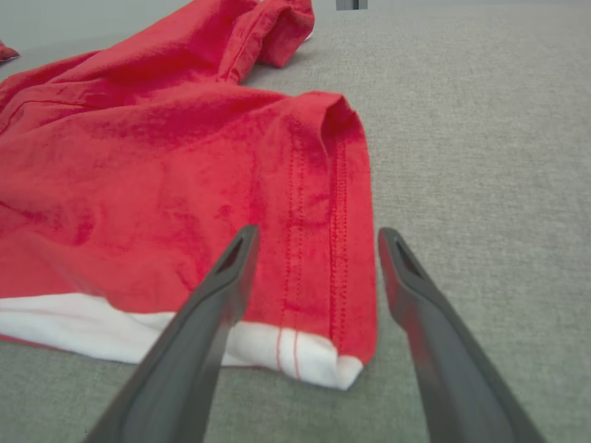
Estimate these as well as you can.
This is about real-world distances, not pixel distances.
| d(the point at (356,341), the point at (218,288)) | 0.050 m. |
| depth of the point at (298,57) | 0.237 m. |
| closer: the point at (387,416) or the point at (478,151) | The point at (387,416). |
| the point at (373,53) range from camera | 0.224 m. |
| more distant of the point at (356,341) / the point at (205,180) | The point at (205,180). |
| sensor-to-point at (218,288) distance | 0.082 m. |
